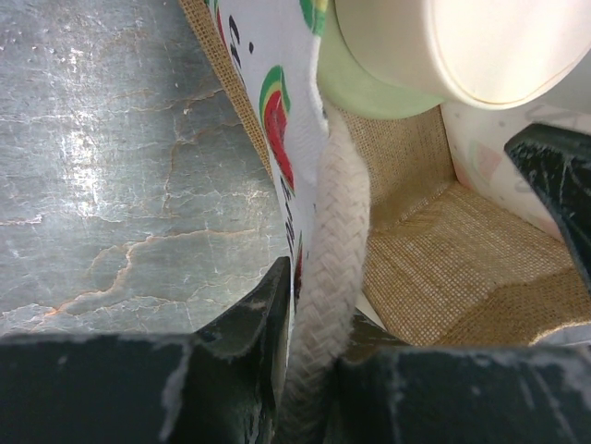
Prompt: between pixel 483,200 and pixel 147,58 which is further from camera
Response: pixel 483,200

Prompt: Give me the direct distance from pixel 483,200 to pixel 159,19. Report lengths in centimeters.
Response: approx. 22.2 cm

Prompt: what's the real distance pixel 39,191 to pixel 355,178
Report lengths in centimeters.
Response: approx. 19.6 cm

Prompt: Is pixel 510,248 in excess of 40 cm from the lens?
Response: no

Prompt: What is the true 3D distance from pixel 147,58 to pixel 510,248 (centimeters)?
Response: approx. 21.8 cm

Prompt: what's the gap in depth from pixel 355,178 to pixel 416,281
Report lengths in centimeters.
Response: approx. 13.7 cm

